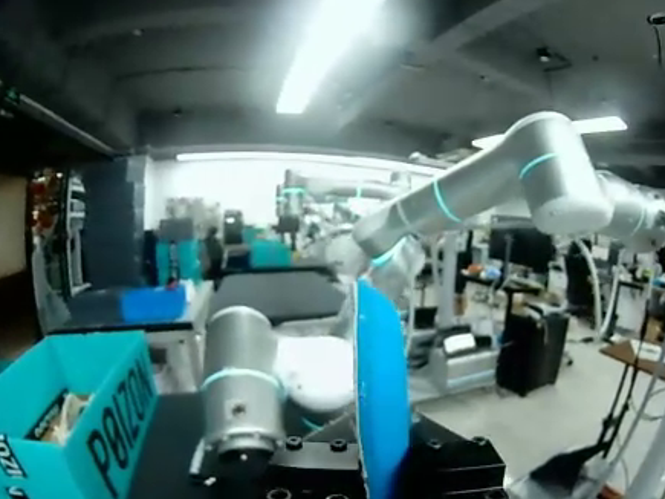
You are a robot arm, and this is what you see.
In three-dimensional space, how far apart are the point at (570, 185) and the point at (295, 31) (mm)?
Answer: roughly 3667 mm
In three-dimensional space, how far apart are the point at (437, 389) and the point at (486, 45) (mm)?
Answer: roughly 3525 mm
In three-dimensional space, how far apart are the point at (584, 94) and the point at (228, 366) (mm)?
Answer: roughly 5083 mm
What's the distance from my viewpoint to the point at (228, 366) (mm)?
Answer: roughly 341 mm
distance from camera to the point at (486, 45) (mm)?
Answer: roughly 2796 mm
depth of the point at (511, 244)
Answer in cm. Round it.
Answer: roughly 208 cm
